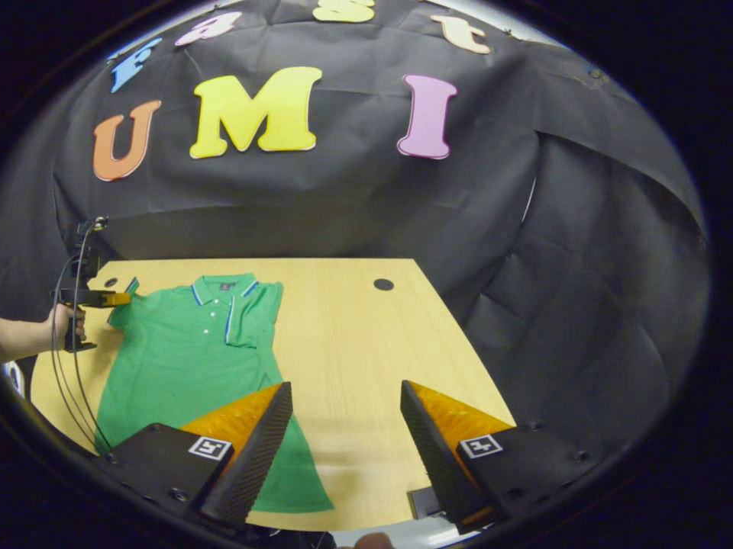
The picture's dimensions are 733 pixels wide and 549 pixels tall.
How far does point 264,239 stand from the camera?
0.665 metres

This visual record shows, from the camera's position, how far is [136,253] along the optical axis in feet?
1.821

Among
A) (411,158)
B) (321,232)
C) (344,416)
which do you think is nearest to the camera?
(344,416)

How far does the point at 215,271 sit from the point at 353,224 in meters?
0.426

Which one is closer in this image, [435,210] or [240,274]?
[240,274]

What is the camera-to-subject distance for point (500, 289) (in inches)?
32.66

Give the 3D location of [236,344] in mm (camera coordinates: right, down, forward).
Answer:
(-239, 147, 391)

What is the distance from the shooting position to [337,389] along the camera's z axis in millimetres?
353

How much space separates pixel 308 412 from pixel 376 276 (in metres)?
0.454

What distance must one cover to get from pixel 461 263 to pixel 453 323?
0.357 m

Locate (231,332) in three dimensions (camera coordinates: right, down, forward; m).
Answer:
(-0.259, 0.127, 0.411)

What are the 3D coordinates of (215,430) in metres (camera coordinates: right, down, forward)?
(-0.064, 0.079, 0.071)

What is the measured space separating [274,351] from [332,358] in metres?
0.108

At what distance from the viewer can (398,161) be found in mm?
588

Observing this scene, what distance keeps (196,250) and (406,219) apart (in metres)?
0.658

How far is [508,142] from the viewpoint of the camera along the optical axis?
0.562 meters

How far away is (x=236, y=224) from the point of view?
0.616m

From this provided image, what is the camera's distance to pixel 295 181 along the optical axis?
58.1cm

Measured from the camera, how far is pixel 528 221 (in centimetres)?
69.0

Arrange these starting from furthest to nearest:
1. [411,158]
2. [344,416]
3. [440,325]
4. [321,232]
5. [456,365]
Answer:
[321,232]
[411,158]
[440,325]
[456,365]
[344,416]

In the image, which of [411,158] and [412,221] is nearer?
[411,158]

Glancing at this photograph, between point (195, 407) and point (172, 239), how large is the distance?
59.7 cm

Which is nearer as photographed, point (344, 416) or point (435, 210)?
point (344, 416)
